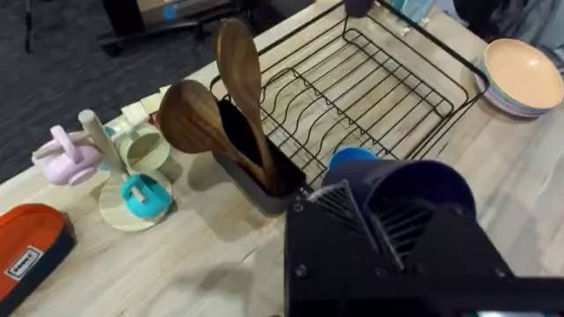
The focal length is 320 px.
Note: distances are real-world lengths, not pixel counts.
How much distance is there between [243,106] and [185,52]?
1513mm

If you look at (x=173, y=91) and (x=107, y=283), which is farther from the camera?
(x=107, y=283)

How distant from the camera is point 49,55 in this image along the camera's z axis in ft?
5.254

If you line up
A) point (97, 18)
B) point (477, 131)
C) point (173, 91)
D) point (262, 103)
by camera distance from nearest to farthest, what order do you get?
point (173, 91)
point (262, 103)
point (477, 131)
point (97, 18)

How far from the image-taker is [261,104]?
0.589m

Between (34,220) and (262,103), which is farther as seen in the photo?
(262,103)

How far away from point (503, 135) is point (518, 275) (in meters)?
0.272

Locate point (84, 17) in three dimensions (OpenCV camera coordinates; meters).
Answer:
(-1.057, -0.783, 1.736)

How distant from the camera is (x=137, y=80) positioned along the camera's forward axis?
1603 mm

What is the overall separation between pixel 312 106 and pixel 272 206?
25.5 centimetres

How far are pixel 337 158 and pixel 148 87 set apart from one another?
1.417 metres

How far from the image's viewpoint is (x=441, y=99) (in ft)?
2.140

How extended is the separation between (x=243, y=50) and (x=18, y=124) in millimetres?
1531

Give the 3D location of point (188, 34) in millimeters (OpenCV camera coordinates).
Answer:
(-504, -701, 1771)

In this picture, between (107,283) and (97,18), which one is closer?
(107,283)

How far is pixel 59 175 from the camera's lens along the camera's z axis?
314 millimetres

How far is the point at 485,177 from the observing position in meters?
0.583

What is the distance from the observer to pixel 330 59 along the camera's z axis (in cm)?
66.1

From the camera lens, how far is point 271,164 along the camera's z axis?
41.9 cm

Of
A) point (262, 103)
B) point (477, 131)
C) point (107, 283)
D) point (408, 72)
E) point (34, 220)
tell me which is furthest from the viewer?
point (408, 72)

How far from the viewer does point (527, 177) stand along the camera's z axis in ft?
1.956

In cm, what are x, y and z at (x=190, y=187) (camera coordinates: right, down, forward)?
(-13.9, 4.0, 50.2)

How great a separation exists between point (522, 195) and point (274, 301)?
0.482 meters
